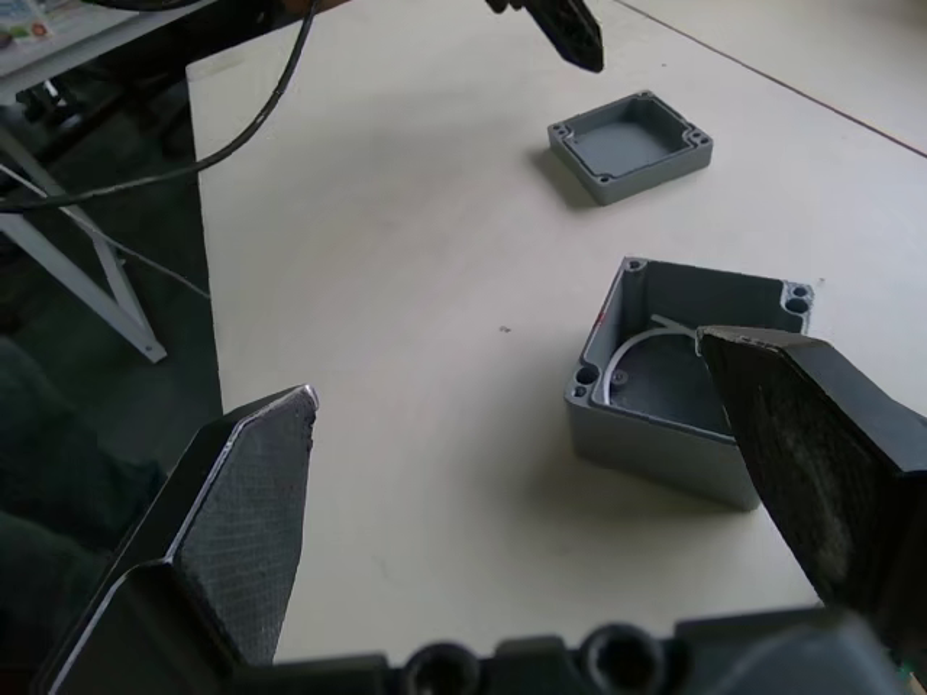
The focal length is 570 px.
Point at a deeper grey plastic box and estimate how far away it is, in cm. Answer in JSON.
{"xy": [664, 430], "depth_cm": 18.5}
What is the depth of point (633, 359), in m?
0.250
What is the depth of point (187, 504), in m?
0.067
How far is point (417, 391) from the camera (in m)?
0.267
